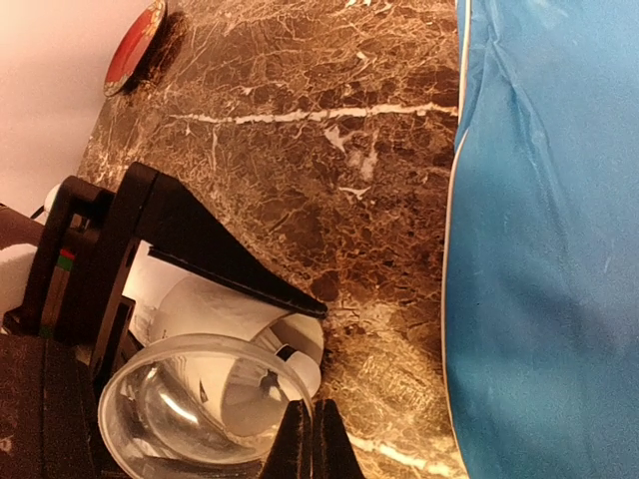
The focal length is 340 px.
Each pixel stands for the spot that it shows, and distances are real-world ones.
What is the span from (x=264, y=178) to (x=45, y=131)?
1.568ft

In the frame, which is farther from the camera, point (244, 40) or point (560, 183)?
point (244, 40)

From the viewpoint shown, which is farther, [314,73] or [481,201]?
[314,73]

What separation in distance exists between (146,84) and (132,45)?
0.13m

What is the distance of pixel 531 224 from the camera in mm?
111

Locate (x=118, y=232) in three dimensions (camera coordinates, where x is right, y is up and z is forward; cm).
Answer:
(-5.4, 0.2, 8.6)

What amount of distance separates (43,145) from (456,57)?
1.943 feet

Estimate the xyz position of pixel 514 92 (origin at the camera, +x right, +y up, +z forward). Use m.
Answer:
(0.086, 0.062, 0.117)

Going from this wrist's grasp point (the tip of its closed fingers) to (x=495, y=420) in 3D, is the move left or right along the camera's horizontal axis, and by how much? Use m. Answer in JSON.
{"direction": "right", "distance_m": 0.072}

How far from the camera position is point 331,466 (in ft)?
0.20

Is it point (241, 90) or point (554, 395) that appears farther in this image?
point (241, 90)

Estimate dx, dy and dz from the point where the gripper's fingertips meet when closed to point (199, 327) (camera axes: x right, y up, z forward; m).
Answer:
(-0.040, 0.020, 0.022)

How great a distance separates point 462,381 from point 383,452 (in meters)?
0.06

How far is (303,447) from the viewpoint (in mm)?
70

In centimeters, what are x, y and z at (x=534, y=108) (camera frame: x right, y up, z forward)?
(9.2, 5.4, 11.2)

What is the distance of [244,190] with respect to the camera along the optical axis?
22.0 cm

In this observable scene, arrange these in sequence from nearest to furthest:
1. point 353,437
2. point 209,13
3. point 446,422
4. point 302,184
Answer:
point 446,422
point 353,437
point 302,184
point 209,13

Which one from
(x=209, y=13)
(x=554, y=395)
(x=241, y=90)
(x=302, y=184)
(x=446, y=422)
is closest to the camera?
(x=554, y=395)

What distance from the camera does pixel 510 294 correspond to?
0.368 feet

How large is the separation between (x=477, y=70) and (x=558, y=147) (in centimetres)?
5.3

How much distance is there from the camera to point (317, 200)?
0.19 meters

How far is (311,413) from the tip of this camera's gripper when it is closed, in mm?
6

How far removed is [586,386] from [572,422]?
0.01 m

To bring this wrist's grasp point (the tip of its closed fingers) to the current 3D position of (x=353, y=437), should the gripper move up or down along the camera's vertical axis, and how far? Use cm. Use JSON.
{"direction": "down", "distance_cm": 4.7}

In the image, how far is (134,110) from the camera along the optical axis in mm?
360

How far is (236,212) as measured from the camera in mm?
220

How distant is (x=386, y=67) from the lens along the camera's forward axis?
0.17 meters
